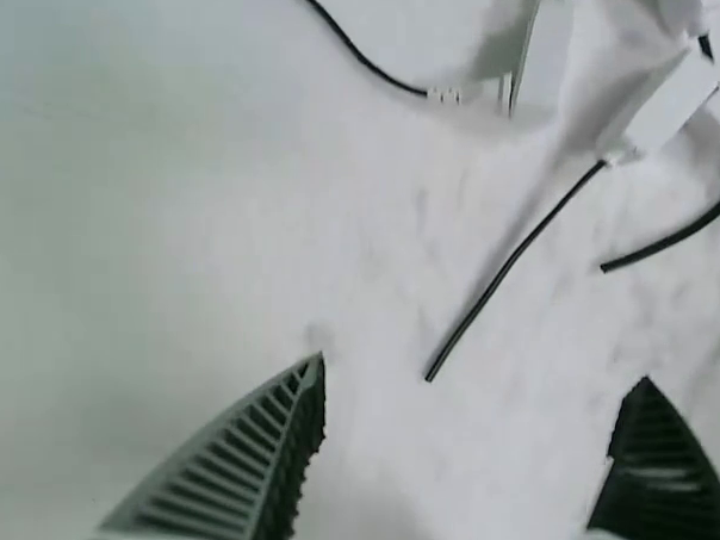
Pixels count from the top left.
How far is pixel (366, 414) from me, looking through this camera in metres? Just the number. 0.278
What's the depth to pixel (163, 386) in metres? Just the number. 0.294
How far apart, point to point, are pixel (329, 278) and pixel (163, 386) in metres? Just the number. 0.111
